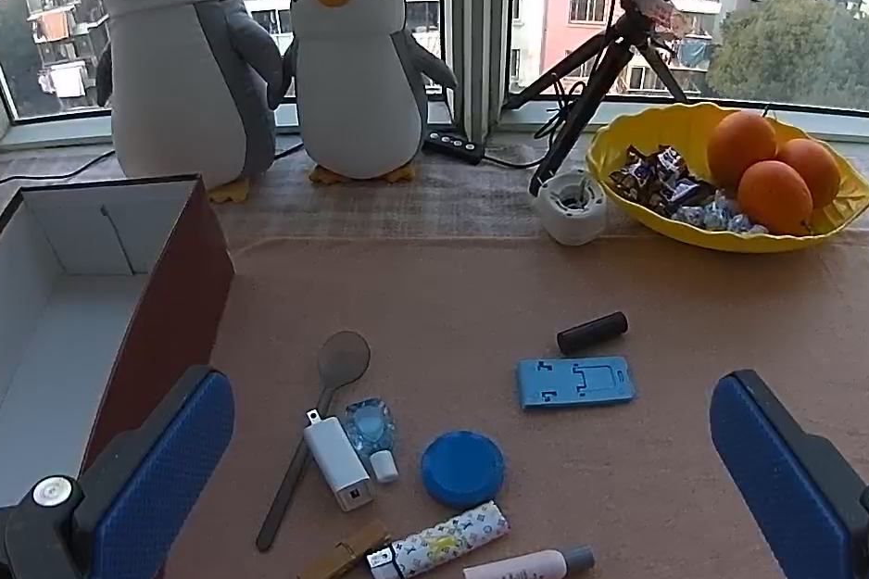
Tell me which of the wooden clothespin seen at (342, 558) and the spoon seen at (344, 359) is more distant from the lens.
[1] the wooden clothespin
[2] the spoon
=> 2
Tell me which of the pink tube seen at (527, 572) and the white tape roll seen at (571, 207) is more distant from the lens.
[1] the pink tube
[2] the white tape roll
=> 2
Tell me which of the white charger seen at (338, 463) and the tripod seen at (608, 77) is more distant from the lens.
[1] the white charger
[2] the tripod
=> 2
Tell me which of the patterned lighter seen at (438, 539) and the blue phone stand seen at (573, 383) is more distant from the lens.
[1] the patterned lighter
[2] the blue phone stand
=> 2
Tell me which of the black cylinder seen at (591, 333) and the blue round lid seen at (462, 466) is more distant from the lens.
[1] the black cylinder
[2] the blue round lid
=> 1
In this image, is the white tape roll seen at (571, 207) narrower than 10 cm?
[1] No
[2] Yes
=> 2
